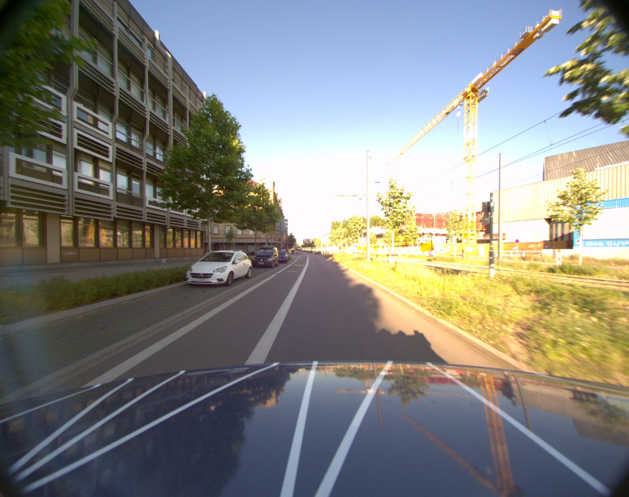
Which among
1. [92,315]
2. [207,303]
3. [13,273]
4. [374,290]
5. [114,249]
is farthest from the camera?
[114,249]

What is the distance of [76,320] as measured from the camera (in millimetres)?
4977

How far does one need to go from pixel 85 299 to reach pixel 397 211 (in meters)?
13.7

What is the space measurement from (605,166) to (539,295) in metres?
70.0

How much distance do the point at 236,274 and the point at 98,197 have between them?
38.4ft

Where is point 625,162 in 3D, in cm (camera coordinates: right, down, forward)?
(6145, -1754, 4385)

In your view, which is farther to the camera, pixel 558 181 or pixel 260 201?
pixel 558 181

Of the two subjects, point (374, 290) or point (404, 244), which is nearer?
point (374, 290)

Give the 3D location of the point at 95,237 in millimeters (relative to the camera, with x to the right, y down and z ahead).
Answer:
(-14831, -897, 14878)

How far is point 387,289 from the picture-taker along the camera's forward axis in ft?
26.9

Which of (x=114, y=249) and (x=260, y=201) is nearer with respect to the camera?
(x=114, y=249)

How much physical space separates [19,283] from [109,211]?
6.93 m

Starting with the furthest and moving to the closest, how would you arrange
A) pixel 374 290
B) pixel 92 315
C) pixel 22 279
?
1. pixel 22 279
2. pixel 374 290
3. pixel 92 315

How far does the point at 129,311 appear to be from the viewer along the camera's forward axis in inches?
231

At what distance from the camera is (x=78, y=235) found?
45.1 ft

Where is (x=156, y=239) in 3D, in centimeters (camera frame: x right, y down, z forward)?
(-1436, -107, 1997)

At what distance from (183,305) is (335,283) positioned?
6.33 meters

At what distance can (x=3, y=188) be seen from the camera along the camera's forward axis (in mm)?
9833

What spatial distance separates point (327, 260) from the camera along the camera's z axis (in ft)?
94.8

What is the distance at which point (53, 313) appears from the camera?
5.27 meters

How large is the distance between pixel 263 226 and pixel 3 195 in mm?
15575

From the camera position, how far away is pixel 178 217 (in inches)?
838

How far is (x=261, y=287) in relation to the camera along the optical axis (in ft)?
32.1
